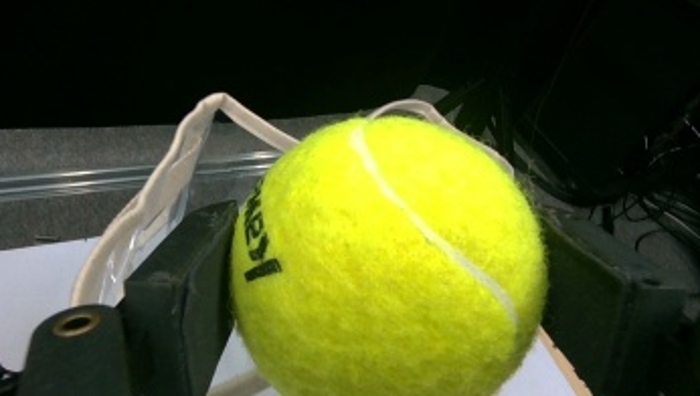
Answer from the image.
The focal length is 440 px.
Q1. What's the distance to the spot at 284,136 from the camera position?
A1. 254 mm, roughly.

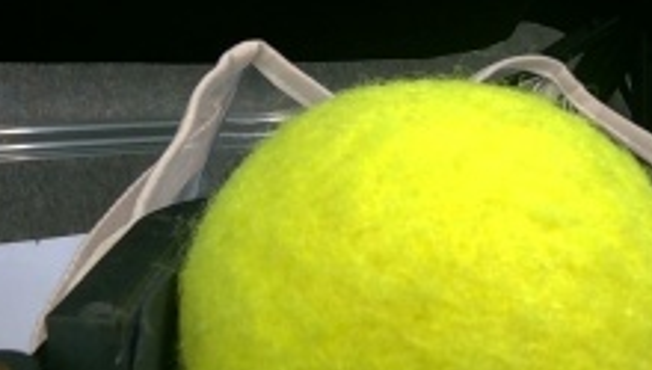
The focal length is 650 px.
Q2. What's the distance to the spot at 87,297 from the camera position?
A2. 73 mm, roughly.

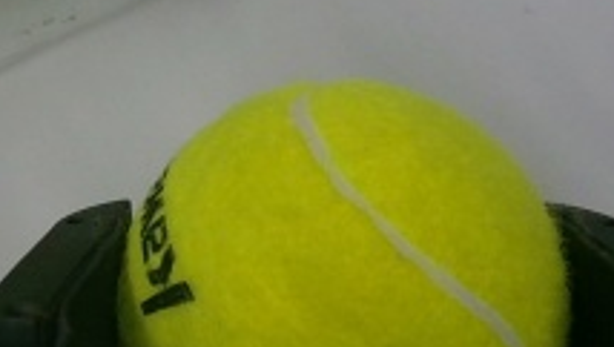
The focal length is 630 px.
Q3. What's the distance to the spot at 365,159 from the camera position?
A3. 74 mm, roughly.

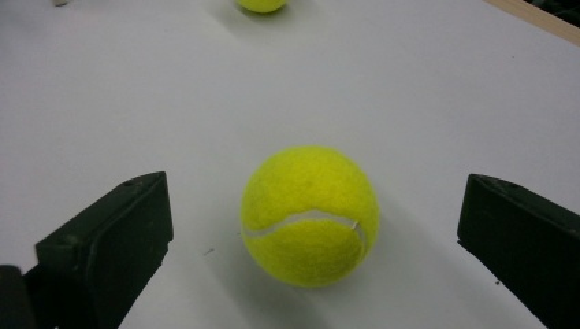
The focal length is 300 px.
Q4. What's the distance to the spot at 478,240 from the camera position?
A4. 84 mm, roughly.

